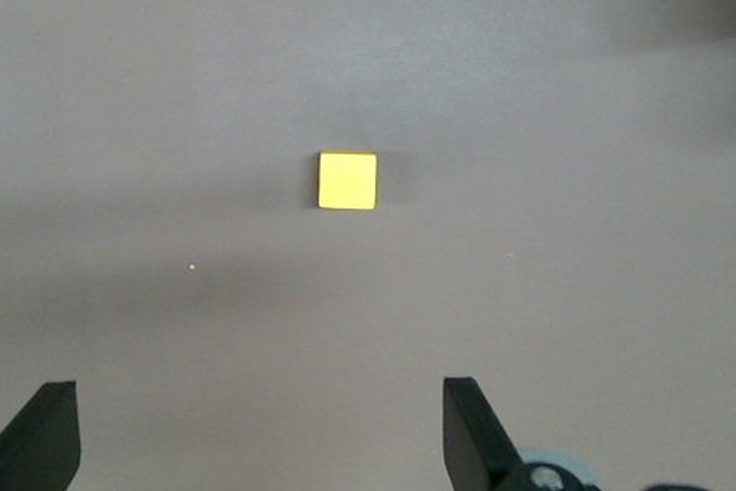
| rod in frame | No |
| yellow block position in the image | column 347, row 180 |
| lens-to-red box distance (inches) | Not in frame |
